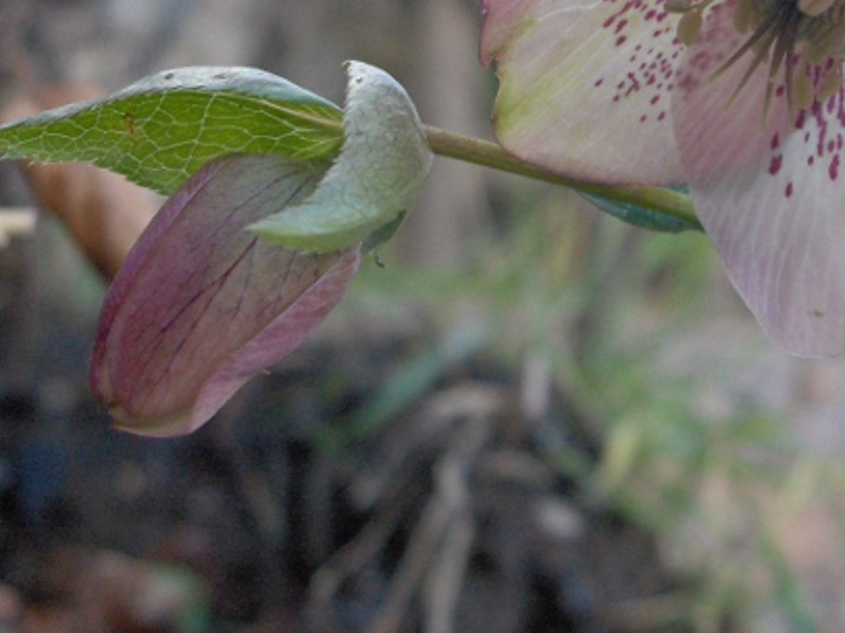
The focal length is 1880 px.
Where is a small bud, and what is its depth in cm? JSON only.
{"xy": [211, 298], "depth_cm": 14.8}
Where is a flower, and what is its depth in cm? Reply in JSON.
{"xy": [771, 59], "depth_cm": 18.2}
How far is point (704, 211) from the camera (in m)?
0.17
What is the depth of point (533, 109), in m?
0.17
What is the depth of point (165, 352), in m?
0.15
